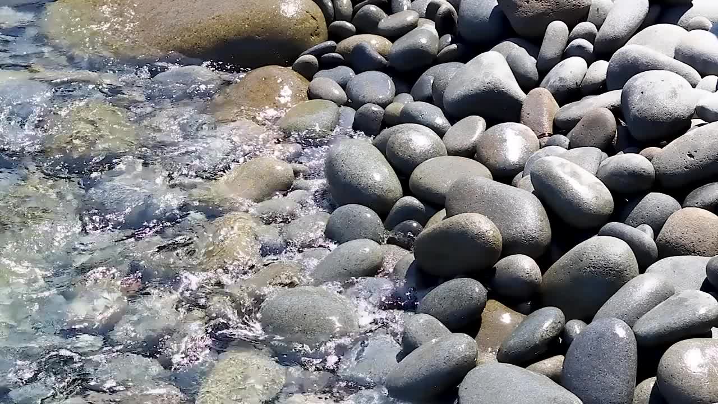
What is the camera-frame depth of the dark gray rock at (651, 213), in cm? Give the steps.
Opposite edges: (665, 194), (635, 227)
Real size across the line of sight: about 25.4 cm
Apparent size = sqrt((665 - 635)^2 + (227 - 194)^2) = 45 px
Focal length: about 750 px
Distance from the camera = focal length * real size / apparent size = 750 * 25.4 / 45 = 423.3 cm
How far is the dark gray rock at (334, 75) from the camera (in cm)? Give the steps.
Opposite edges: (313, 76), (355, 73)
Real size across the line of sight: about 39.2 cm
Apparent size = sqrt((355 - 313)^2 + (76 - 73)^2) = 42 px
Distance from the camera = focal length * real size / apparent size = 750 * 39.2 / 42 = 700.0 cm
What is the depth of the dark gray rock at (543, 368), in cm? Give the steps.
Opposite edges: (525, 368), (562, 368)
Real size across the line of sight: about 17.6 cm
Apparent size = 562 - 525 = 37 px
Distance from the camera = focal length * real size / apparent size = 750 * 17.6 / 37 = 356.8 cm
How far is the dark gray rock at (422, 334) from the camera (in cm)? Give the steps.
Opposite edges: (402, 351), (448, 329)
Real size across the line of sight: about 26.9 cm
Apparent size = sqrt((448 - 402)^2 + (351 - 329)^2) = 51 px
Distance from the camera = focal length * real size / apparent size = 750 * 26.9 / 51 = 395.6 cm
